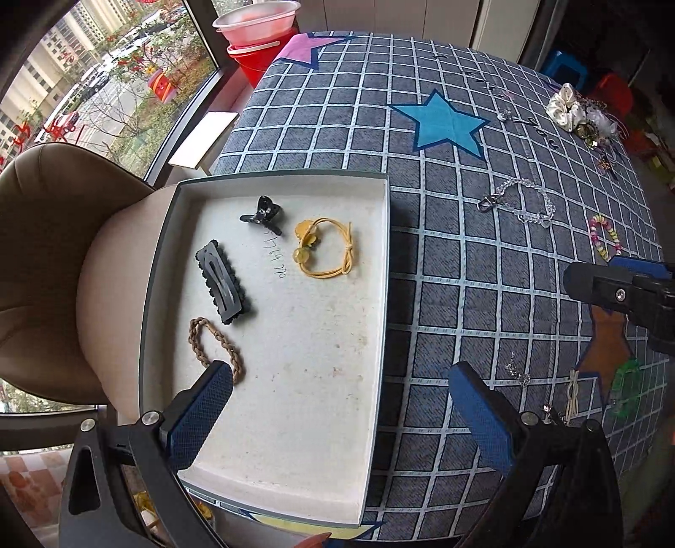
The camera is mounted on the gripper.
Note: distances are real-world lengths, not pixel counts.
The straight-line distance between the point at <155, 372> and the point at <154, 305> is 6.6 cm.
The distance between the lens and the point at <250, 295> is 21.7 cm.
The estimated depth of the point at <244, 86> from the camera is 106.8 cm.
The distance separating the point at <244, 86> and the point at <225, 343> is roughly 153.4 cm.
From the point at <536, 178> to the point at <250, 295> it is 34.4 cm.
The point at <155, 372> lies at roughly 19.7 cm from the camera.
